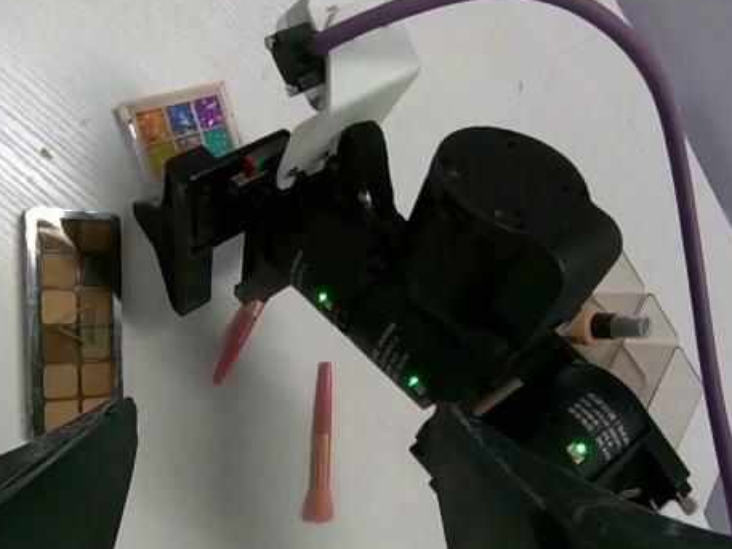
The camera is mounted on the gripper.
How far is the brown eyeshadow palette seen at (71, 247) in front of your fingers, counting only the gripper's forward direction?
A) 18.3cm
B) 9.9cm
A

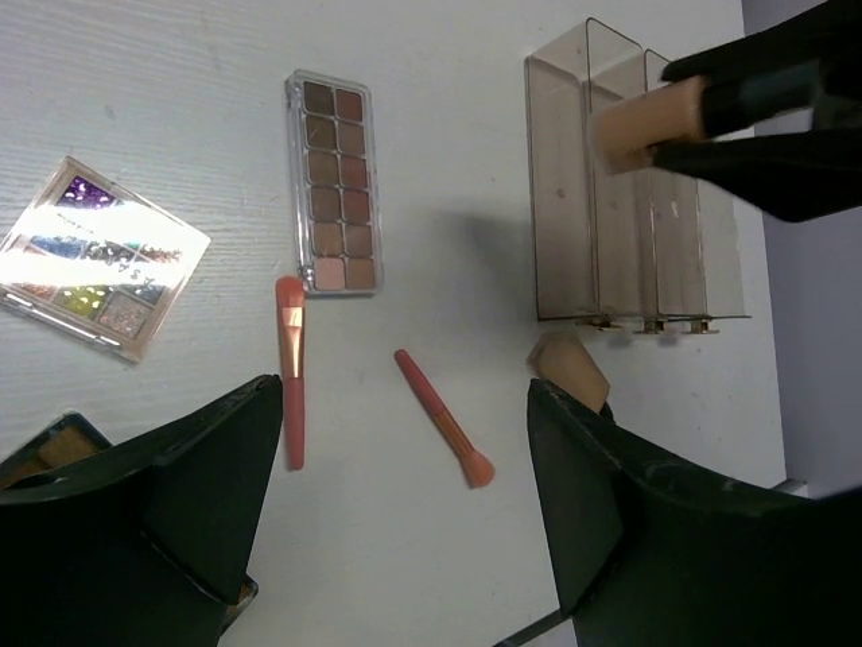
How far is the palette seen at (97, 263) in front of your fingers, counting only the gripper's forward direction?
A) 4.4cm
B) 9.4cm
B

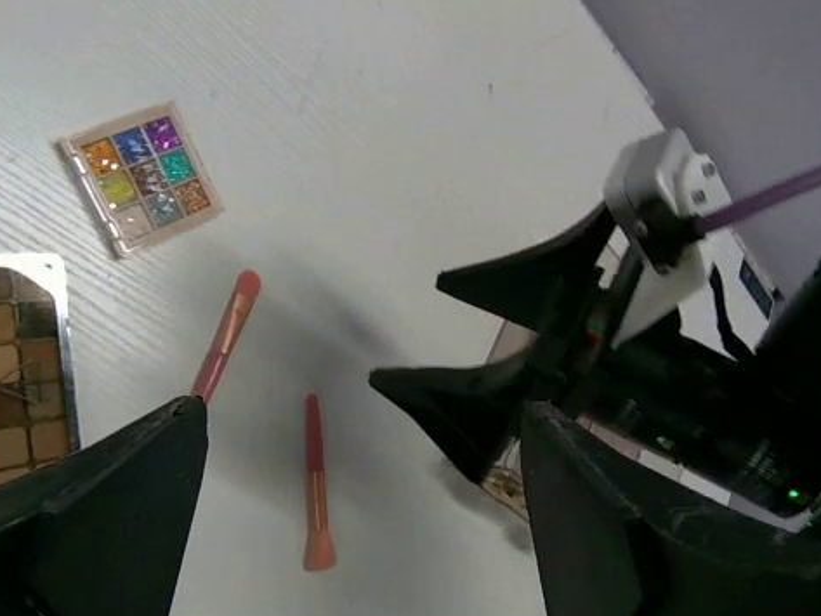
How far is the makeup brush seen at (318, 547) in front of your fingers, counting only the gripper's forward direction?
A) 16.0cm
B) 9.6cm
B

